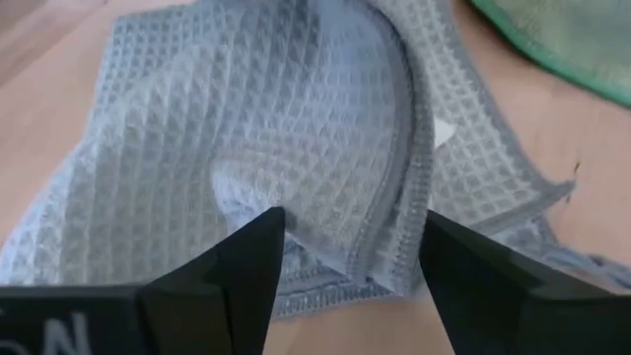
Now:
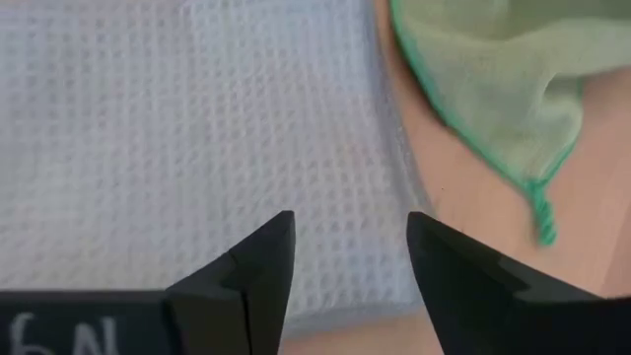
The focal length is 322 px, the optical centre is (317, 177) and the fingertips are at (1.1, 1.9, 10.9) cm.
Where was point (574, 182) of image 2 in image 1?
out of view
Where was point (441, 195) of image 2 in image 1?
[540, 132]
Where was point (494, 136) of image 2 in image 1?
[597, 62]
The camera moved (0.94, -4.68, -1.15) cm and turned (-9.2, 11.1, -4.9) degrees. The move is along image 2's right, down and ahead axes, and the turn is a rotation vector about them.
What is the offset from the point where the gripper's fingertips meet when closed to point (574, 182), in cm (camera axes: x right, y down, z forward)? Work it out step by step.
Same point in image 1: out of view, so can't triangulate
Estimated depth ≈ 17.5 cm
Right of the camera ≈ 14.2 cm
Down from the camera ≈ 0.3 cm
Offset = (right, down, depth) - fingertips = (14.2, 0.3, 17.5) - (1.1, 1.9, 10.9) = (13.1, -1.6, 6.6) cm
Between the fingers? no
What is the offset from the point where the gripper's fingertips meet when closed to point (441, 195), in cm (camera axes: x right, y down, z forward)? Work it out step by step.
Same point in image 1: (540, 132)
Lens distortion: small
Without the rotation = (540, 132) rotated by (9.2, -11.1, 4.9) degrees = (467, 101)
Shift in y = 101 - 195 = -94 px
Pixels from centre = 101 - 177 = -76 px
Depth = (focal length * move down - pixels from centre * move ahead) / shift = (322 * (-4.68) - (-76) * (-1.15)) / (-94) = (-1506.96 - 87.4) / (-94) = -1594.36 / (-94) = 17.0 cm
Right of the camera = (x - centre x) * depth / focal length = (441 - 317) * 17.0 / 322 = 6.5 cm
Down from the camera = (y - centre y) * depth / focal length = (195 - 177) * 17.0 / 322 = 1.0 cm
Offset = (right, down, depth) - fingertips = (6.5, 1.0, 17.0) - (1.1, 1.9, 10.9) = (5.4, -0.9, 6.1) cm
Between the fingers? no
